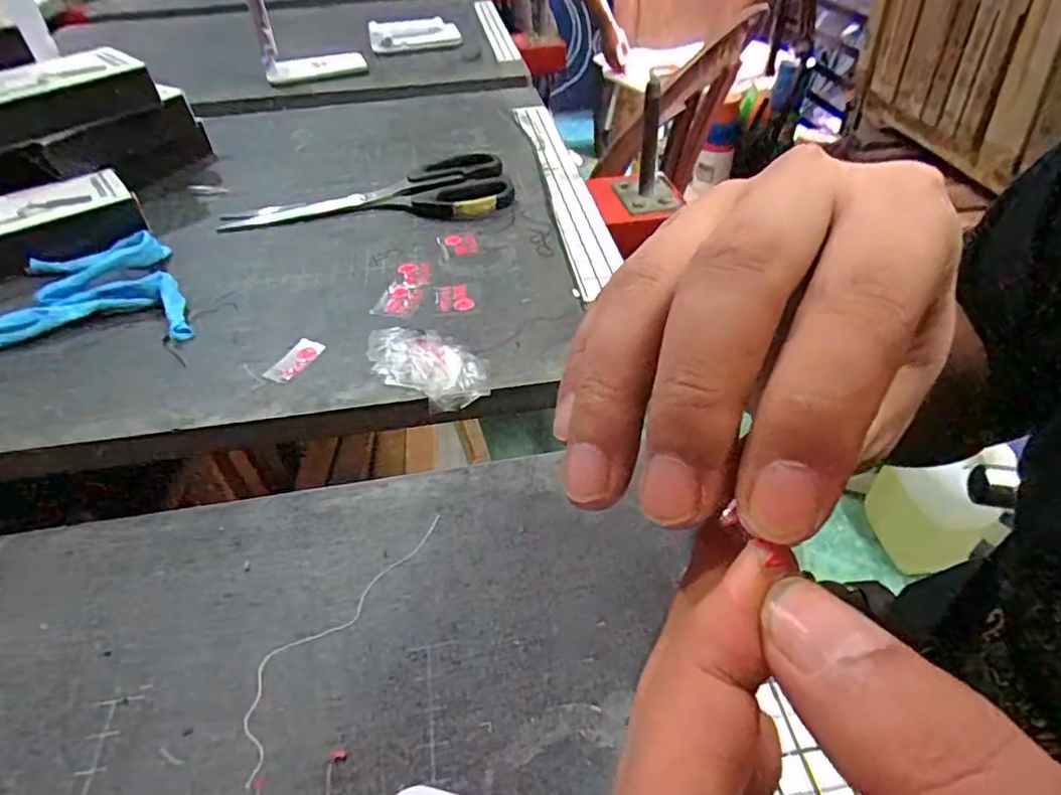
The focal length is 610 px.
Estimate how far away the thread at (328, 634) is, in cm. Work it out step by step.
Opposite edges: (440, 514), (245, 788)
Actual size: about 11.6 cm
Apparent size = sqrt((440 - 245)^2 + (788 - 514)^2) = 336 px
Distance = focal length * actual size / apparent size = 610 * 11.6 / 336 = 21.1 cm
